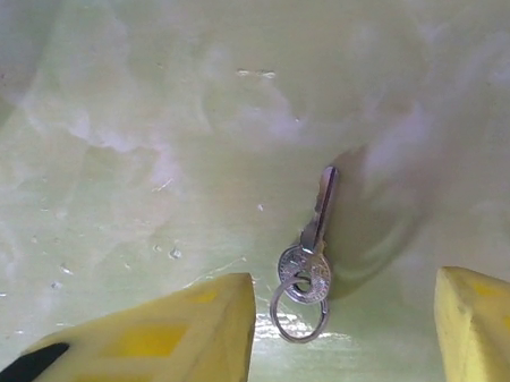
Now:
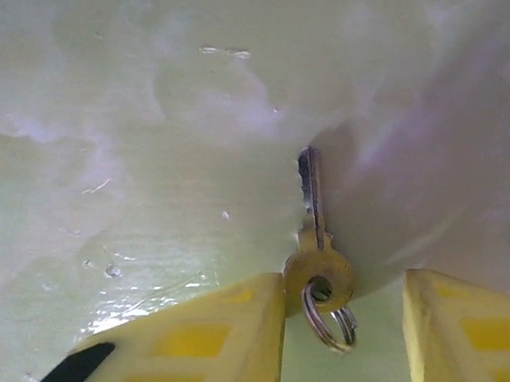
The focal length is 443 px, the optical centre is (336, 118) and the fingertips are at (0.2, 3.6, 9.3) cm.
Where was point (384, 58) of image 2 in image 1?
[385, 72]
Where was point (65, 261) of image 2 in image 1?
[140, 245]
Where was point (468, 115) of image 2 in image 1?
[460, 117]
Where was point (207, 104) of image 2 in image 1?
[243, 117]
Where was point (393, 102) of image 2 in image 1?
[394, 109]
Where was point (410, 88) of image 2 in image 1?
[408, 96]
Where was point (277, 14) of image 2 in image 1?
[295, 40]
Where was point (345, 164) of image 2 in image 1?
[355, 165]
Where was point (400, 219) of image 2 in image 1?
[402, 212]
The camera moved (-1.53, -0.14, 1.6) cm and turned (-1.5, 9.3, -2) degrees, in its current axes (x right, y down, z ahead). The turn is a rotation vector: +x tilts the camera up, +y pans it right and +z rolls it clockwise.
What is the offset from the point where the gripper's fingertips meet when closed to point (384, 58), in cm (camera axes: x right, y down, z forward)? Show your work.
In image 1: (385, 72)
Lens distortion: small
Without the rotation = (385, 72) rotated by (1.5, -9.3, 2) degrees = (315, 61)
Parallax in x = 315 - 384 = -69 px
Pixels from centre = 315 - 336 = -21 px
Depth = (focal length * move right - pixels from centre * move ahead) / parallax = (443 * (-1.53) - (-21) * 1.6) / (-69) = (-677.79 - (-33.6)) / (-69) = -644.19 / (-69) = 9.3 cm
Right of the camera = (x - centre x) * depth / focal length = (384 - 336) * 9.3 / 443 = 1.0 cm
Down from the camera = (y - centre y) * depth / focal length = (58 - 118) * 9.3 / 443 = -1.3 cm
From the fingertips = (right, down, depth) - fingertips = (1.0, -1.3, 9.3) - (0.2, 3.6, 9.3) = (0.8, -4.9, 0.0) cm
Between the fingers? no
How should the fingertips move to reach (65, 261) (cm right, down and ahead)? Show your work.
In image 1: (140, 245)
Lens distortion: small
Without the rotation = (140, 245) rotated by (1.5, -9.3, 2) degrees = (44, 235)
Parallax in y = 235 - 261 = -26 px
Pixels from centre = 235 - 118 = 117 px
Depth = (focal length * move down - pixels from centre * move ahead) / parallax = (443 * (-0.14) - 117 * 1.6) / (-26) = (-62.02 - 187.2) / (-26) = -249.22 / (-26) = 9.6 cm
Right of the camera = (x - centre x) * depth / focal length = (65 - 336) * 9.6 / 443 = -5.9 cm
Down from the camera = (y - centre y) * depth / focal length = (261 - 118) * 9.6 / 443 = 3.1 cm
From the fingertips = (right, down, depth) - fingertips = (-5.9, 3.1, 9.6) - (0.2, 3.6, 9.3) = (-6.1, -0.5, 0.3) cm
Between the fingers? no
